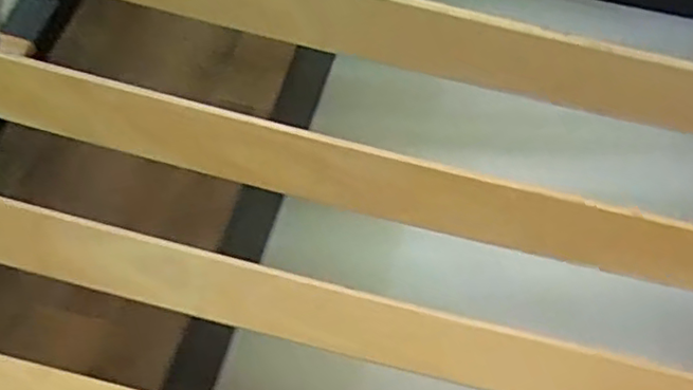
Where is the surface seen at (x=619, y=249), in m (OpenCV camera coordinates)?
(0.198, 0.040, 0.476)

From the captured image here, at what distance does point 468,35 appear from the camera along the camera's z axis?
42.2 centimetres

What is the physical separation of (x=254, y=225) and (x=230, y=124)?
0.342 m

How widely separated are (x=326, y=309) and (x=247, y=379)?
0.792 ft

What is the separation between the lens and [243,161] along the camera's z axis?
487mm

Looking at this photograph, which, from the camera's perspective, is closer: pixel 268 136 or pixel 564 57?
pixel 564 57

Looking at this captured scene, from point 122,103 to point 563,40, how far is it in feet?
0.988

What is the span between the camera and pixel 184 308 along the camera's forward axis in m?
0.515

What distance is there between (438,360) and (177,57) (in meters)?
0.599

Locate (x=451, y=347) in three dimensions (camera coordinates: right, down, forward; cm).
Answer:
(7.8, 11.2, 49.7)

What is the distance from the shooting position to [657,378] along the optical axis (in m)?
0.490

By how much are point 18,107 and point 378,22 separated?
26.5 centimetres

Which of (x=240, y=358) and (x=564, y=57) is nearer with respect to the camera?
(x=564, y=57)

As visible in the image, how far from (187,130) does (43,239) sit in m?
0.136

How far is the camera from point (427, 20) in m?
0.420

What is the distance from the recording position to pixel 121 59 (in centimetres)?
92.1

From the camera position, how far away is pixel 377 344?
19.88 inches

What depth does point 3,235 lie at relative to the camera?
51.3cm

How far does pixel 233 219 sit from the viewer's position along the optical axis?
2.615 feet

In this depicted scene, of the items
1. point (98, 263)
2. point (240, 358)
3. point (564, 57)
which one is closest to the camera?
point (564, 57)

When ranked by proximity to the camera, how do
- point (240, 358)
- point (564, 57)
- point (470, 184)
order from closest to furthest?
point (564, 57)
point (470, 184)
point (240, 358)

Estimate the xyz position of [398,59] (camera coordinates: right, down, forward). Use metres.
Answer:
(0.035, -0.091, 0.447)
